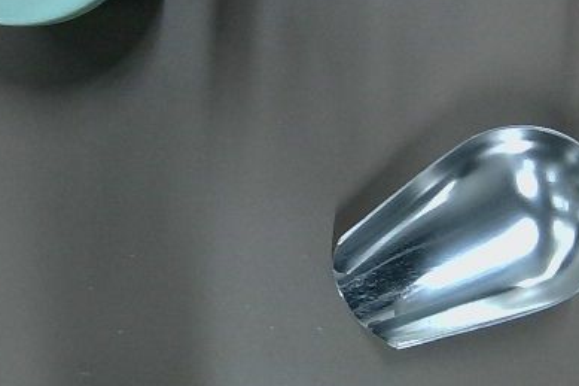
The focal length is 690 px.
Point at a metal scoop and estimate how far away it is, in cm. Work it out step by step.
Location: (503, 230)
Edge pixels: (521, 127), (570, 296)
Span in pixels = sqrt((570 - 521)**2 + (296 - 127)**2) = 176 px
Real span ~ 9.1 cm
Depth = focal length * real span / span in pixels = 690 * 9.1 / 176 = 35.7 cm
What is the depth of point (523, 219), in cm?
37.2
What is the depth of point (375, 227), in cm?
38.0
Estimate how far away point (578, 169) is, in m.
0.35
